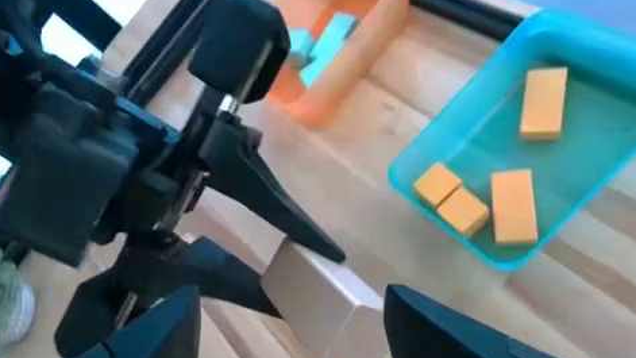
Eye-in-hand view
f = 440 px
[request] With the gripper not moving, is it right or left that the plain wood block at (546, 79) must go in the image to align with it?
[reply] left
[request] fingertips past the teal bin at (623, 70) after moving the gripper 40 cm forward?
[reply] yes
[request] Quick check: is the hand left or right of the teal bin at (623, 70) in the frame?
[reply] left
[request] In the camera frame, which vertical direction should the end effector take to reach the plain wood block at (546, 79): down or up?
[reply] up
